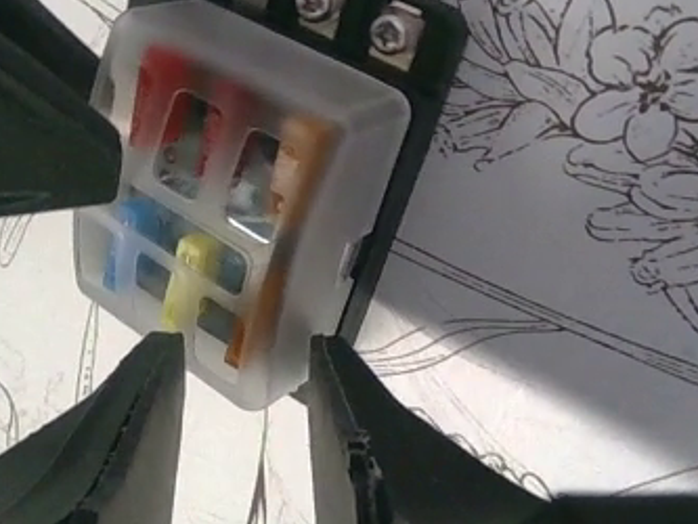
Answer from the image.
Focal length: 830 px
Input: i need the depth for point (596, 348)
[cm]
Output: Approximately 15 centimeters
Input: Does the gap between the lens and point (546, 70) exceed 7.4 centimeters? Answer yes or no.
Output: Yes
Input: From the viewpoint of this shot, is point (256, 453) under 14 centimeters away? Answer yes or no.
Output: No
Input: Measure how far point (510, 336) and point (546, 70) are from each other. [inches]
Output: Approximately 2 inches
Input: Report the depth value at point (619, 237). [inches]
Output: Approximately 5 inches
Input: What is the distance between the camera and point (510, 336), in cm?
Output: Approximately 15 centimeters
